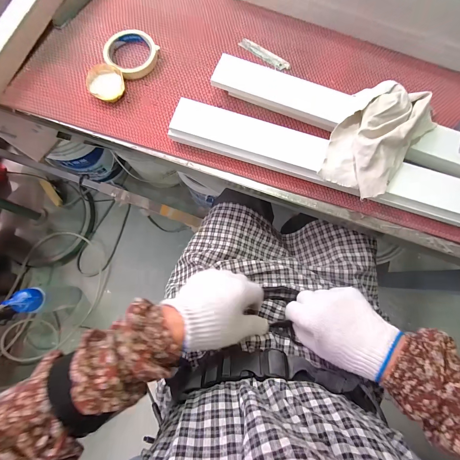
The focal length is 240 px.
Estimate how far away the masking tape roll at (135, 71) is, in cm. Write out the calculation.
Endpoints: (102, 53), (158, 53)
True span ≈ 10.4 cm
Span in pixels = 158 - 102 = 56 px
Depth = focal length * true span / span in pixels = 240 * 10.4 / 56 = 44.6 cm
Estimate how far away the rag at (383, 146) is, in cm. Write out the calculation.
Endpoints: (426, 91), (360, 199)
True span ≈ 19.5 cm
Span in pixels = sqrt((426 - 360)^2 + (199 - 91)^2) = 127 px
Depth = focal length * true span / span in pixels = 240 * 19.5 / 127 = 36.9 cm
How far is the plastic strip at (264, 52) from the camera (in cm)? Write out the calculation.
Endpoints: (240, 41), (288, 70)
True span ≈ 10.9 cm
Span in pixels = sqrt((288 - 240)^2 + (70 - 41)^2) = 56 px
Depth = focal length * true span / span in pixels = 240 * 10.9 / 56 = 46.7 cm
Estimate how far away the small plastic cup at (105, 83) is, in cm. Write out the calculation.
Endpoints: (85, 82), (125, 83)
True span ≈ 7.1 cm
Span in pixels = sqrt((125 - 85)^2 + (83 - 82)^2) = 40 px
Depth = focal length * true span / span in pixels = 240 * 7.1 / 40 = 42.6 cm
